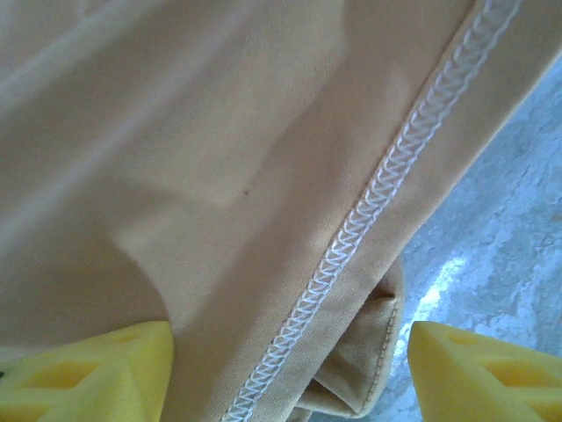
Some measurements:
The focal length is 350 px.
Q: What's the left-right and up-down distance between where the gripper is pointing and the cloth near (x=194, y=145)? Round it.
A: Adjust 1 inch left and 2 inches up.
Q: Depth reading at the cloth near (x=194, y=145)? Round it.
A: It's roughly 3 inches from the lens.
